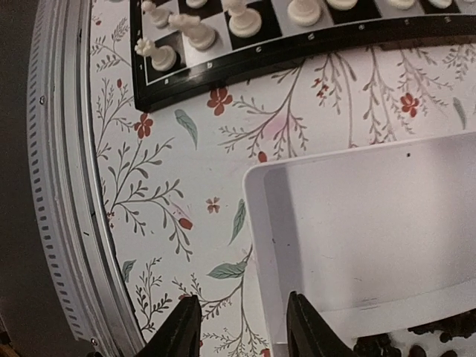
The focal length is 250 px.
Measured against the claw, the white tray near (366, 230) lies right.
Along where the gripper points, the separation between its tips and the white tray is 49 millimetres.
Seen from the hand camera, aiming at the checkered board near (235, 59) calls for a shift up.
The photo places the checkered board at a depth of 141 millimetres.
